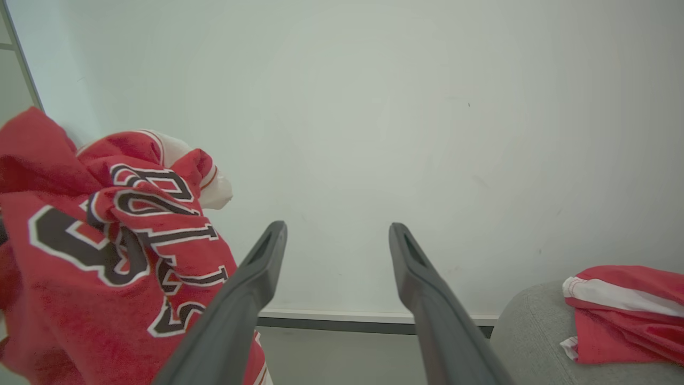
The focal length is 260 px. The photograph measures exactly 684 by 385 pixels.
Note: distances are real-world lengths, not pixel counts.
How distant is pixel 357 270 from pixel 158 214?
0.603 metres

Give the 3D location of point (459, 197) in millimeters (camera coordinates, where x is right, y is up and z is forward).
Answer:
(268, 38, 587)

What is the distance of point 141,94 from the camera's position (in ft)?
2.241

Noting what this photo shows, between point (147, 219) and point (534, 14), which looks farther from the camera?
point (534, 14)

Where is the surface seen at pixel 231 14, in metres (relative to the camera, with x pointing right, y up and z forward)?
(-0.243, 0.441, 0.558)

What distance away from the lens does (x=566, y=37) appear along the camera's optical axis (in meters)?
0.440

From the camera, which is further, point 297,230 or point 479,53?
point 297,230

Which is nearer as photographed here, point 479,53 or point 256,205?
point 479,53

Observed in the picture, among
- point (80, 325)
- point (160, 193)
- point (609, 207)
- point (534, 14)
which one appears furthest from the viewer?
point (609, 207)

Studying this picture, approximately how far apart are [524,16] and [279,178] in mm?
605

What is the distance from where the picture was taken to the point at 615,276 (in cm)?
28.1

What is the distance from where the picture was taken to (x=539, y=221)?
56.4cm

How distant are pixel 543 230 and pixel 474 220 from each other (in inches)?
5.90

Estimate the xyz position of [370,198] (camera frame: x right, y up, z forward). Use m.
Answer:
(0.071, 0.038, 0.637)

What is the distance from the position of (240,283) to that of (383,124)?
55.3 cm

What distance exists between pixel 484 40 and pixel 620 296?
18.39 inches

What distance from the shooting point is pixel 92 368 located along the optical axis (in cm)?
13.1

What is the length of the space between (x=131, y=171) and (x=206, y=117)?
0.591 m

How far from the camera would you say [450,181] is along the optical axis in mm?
580

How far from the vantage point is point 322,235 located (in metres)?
0.707

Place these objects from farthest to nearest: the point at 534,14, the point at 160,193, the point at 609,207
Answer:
the point at 609,207 > the point at 534,14 > the point at 160,193

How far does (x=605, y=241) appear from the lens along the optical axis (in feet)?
1.789

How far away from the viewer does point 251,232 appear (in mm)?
755
